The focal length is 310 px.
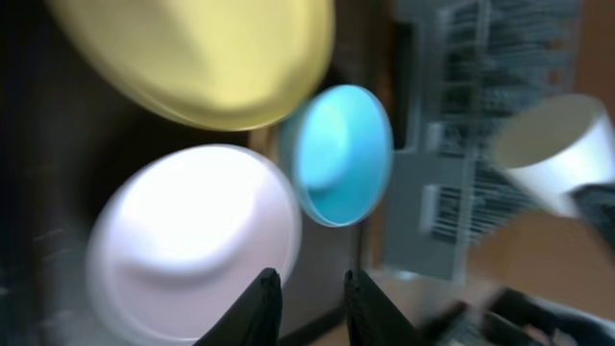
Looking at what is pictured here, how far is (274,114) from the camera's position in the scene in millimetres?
236

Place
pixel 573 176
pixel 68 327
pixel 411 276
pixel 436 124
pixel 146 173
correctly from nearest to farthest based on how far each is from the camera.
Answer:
pixel 146 173, pixel 68 327, pixel 573 176, pixel 436 124, pixel 411 276

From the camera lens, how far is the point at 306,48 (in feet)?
0.856

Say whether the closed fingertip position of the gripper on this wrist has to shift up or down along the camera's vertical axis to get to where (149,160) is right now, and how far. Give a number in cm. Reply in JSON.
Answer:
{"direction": "up", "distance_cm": 4.2}

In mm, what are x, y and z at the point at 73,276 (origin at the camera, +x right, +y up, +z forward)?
(-140, -61, 182)

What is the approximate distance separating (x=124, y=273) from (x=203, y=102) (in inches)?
4.67

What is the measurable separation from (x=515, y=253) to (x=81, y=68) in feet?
3.501

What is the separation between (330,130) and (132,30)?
0.593 ft

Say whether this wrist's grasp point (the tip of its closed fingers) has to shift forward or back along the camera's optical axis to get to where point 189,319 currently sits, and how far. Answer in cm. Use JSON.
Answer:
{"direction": "forward", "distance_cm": 10.1}

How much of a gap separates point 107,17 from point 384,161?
240 mm

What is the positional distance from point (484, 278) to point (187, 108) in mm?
807

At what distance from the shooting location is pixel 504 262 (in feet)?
2.825

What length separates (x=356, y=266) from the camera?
37.4 centimetres

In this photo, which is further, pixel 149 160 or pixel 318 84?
pixel 318 84

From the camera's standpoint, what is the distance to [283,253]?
22.7cm

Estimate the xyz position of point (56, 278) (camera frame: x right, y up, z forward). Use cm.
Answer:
(-14.5, -6.0, 17.6)

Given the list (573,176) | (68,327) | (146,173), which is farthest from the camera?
(573,176)

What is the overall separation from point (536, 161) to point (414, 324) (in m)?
0.384

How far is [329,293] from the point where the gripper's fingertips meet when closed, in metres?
0.272

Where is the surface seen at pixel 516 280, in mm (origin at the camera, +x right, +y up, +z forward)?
(601, -310, 899)

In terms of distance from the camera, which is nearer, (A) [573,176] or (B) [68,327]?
(B) [68,327]

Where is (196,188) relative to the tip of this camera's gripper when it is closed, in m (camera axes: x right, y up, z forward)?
(-0.078, 0.023, 0.121)

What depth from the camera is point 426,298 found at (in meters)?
0.531

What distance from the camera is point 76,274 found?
0.183 metres

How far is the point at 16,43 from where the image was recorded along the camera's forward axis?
0.505ft

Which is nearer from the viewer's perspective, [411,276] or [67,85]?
[67,85]

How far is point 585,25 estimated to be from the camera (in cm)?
74.3
